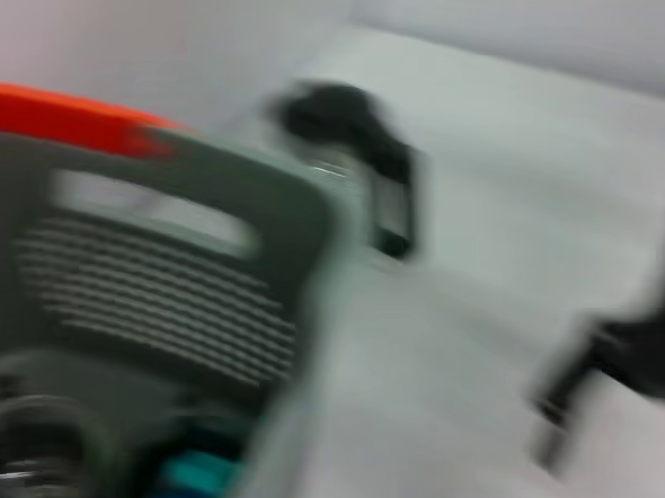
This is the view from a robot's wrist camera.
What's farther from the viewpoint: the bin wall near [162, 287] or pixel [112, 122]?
The bin wall near [162, 287].
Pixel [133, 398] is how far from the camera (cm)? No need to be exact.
Approximately 43 centimetres.
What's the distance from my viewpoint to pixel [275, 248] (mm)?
Approximately 334 millimetres.
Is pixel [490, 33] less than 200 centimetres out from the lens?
Yep.
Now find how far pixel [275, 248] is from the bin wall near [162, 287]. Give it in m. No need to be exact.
Approximately 0.09 metres.
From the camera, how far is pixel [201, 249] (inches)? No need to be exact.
Approximately 14 inches.
